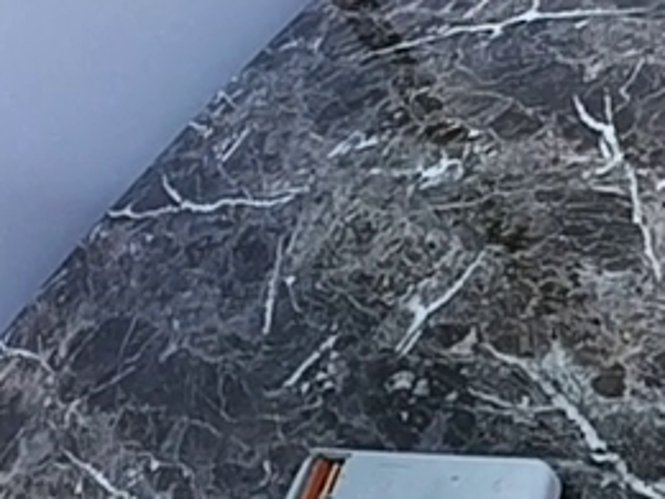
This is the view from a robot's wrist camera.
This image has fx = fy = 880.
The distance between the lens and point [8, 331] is 78.3 cm.
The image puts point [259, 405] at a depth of 47.4 cm.
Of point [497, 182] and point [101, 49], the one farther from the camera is point [101, 49].
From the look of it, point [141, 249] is 71.7 cm from the camera.
